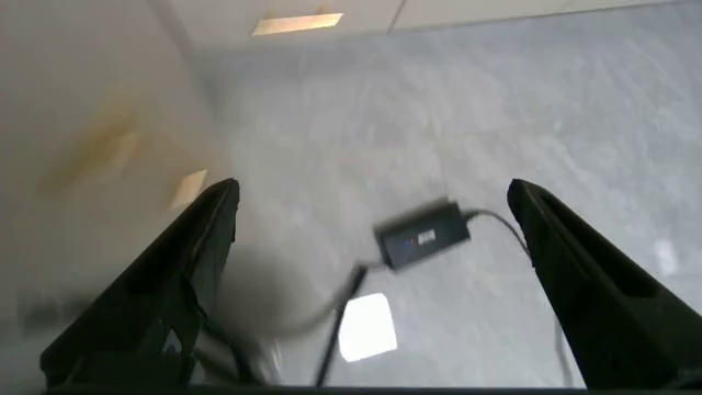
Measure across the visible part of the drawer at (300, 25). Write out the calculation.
Actual size ≈ 39.6 cm
Edge pixels: (182, 25), (389, 25)
Size in pixels = 389 − 182 = 207 px
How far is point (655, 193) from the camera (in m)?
0.96
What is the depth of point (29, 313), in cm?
70.7
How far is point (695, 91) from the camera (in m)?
0.99
